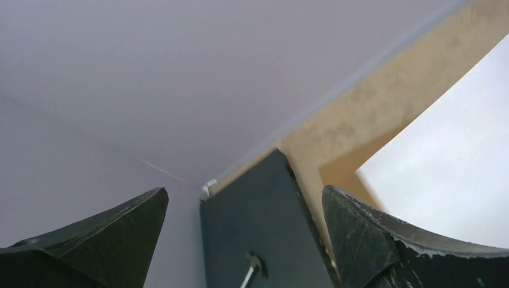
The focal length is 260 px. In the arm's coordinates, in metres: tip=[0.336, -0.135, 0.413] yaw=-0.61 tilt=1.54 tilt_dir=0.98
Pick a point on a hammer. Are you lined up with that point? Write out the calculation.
Hammer: pixel (257, 264)
Spot straight below the gripper: below the image
Error right in the image ≈ -0.248 m
Error up in the image ≈ 0.077 m
Image right, in the arm's axes = (cos(yaw), sin(yaw)) = (cos(-0.61), sin(-0.61)) = (0.820, -0.573)
Image up, in the arm's axes = (-sin(yaw), cos(yaw)) = (0.573, 0.820)
Move = error right × image right + error up × image up = -0.248 × (0.820, -0.573) + 0.077 × (0.573, 0.820) = (-0.159, 0.205) m
Goal = tip + move = (0.336, -0.135) + (-0.159, 0.205) = (0.177, 0.070) m
Length of the move = √((-0.159)² + 0.205²) = 0.259 m
Lined up (within 0.02 m)? 0.259 ≥ 0.02, so no
